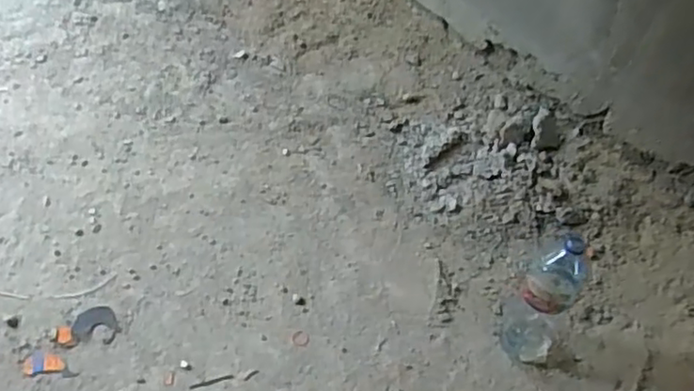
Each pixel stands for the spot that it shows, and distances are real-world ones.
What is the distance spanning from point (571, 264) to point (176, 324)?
71.6 cm

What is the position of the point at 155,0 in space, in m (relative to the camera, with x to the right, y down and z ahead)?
(-0.520, -0.531, 1.763)

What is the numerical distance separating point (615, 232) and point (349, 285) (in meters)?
0.58

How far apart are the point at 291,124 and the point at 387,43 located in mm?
376

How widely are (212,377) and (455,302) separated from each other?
0.47 meters

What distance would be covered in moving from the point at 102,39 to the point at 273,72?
0.45 metres

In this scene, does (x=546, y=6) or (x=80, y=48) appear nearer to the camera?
(x=546, y=6)

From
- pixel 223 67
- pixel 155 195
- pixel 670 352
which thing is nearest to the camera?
pixel 670 352

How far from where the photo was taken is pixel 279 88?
1586mm

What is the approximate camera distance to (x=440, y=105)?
5.160ft

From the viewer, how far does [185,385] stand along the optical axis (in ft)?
3.75

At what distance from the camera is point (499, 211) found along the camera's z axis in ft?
4.50

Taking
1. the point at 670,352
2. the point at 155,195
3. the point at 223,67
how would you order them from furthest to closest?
the point at 223,67 → the point at 155,195 → the point at 670,352

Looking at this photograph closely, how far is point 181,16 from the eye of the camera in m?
1.73

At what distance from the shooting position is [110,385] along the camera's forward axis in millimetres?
1135

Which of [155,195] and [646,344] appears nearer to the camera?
[646,344]

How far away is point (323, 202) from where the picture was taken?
138.7 centimetres

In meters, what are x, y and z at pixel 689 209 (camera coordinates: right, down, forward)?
(0.714, 0.028, 1.351)

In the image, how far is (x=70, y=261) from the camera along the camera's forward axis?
1.26 metres

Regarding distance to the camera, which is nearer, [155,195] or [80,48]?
[155,195]

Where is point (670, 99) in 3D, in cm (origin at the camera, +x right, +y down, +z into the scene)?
(63.5, -18.9, 127.2)

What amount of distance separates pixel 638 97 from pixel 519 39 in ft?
0.96

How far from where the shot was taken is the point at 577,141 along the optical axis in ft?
4.84
